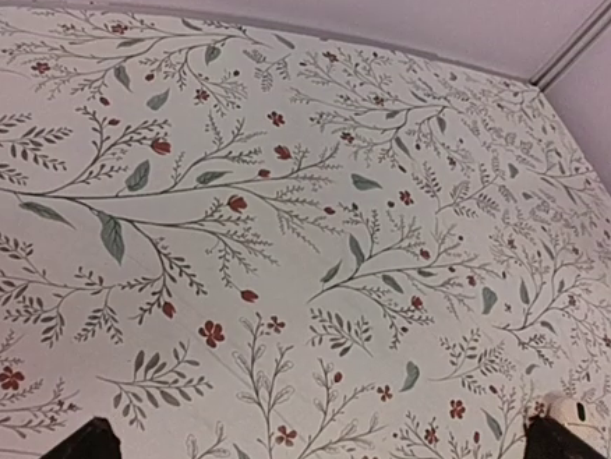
Estimate how far the spot at pixel [194, 6] lies from the spot at pixel [470, 321] in the physical scene.
=> Around 0.420 metres
Which would the camera see as farther away: the spot at pixel [299, 197] or the spot at pixel [194, 6]?
=> The spot at pixel [194, 6]
Which is closer to where the photo was taken from, the spot at pixel [579, 342] or the spot at pixel [583, 169]?
=> The spot at pixel [579, 342]
I'm wondering how far the spot at pixel [579, 342] is from the spot at pixel [299, 197].
=> Around 0.348 metres
